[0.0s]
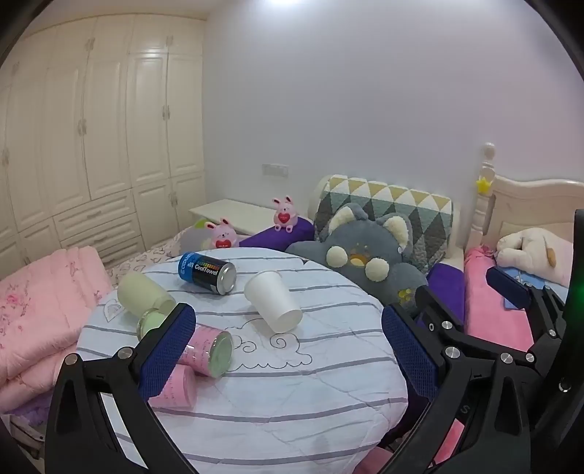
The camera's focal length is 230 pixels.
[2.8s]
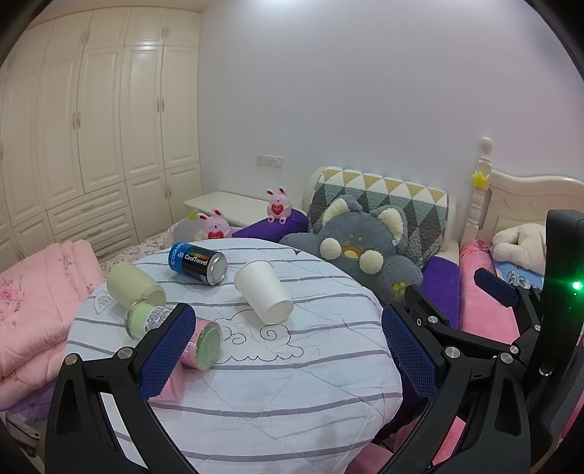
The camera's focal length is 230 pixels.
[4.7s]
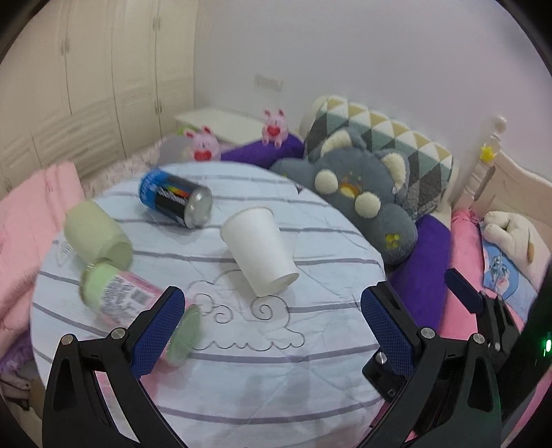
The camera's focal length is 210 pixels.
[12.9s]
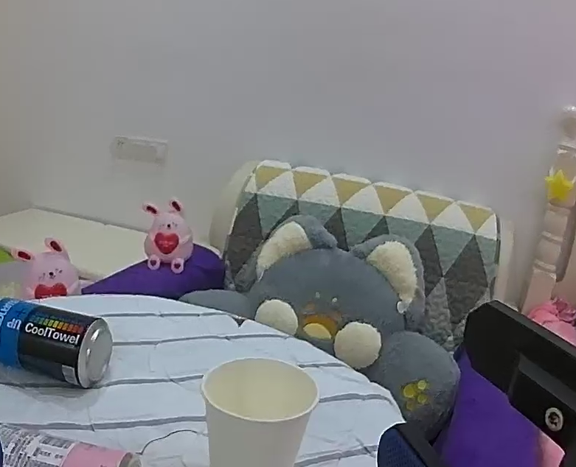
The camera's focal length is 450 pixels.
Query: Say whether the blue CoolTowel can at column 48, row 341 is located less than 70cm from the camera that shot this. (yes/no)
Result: Yes.
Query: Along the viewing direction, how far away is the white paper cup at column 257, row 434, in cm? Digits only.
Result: 23.6
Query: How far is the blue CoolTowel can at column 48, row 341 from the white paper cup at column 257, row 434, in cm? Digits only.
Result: 21.5
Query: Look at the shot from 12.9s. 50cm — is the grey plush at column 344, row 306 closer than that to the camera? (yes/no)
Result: No.
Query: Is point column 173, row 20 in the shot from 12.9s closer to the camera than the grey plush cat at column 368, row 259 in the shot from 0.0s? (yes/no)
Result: No.
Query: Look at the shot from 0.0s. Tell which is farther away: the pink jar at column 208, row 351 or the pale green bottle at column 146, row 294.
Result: pale green bottle
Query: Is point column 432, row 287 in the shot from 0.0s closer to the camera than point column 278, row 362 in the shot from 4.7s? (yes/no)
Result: No.
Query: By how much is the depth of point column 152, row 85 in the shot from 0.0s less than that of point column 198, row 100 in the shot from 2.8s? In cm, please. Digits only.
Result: 40.2
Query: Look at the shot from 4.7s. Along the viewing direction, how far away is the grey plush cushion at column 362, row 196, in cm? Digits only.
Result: 70.8
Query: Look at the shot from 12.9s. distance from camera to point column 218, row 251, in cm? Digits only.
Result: 118.6
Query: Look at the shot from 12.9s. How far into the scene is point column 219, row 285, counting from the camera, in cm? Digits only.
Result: 110.8
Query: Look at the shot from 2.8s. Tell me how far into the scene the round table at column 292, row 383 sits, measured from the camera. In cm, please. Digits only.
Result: 23.2
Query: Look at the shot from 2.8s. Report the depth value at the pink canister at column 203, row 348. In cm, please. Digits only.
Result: 23.1
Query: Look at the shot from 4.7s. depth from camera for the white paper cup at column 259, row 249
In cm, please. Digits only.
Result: 22.2
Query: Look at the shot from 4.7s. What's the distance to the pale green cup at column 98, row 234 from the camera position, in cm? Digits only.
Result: 19.6
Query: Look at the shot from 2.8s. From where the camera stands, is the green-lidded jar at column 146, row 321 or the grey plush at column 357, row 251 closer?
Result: green-lidded jar
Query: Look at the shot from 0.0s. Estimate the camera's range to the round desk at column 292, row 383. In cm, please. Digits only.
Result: 24.5
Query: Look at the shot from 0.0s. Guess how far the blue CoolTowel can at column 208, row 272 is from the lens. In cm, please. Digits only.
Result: 39.8
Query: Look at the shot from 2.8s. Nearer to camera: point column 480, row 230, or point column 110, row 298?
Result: point column 110, row 298
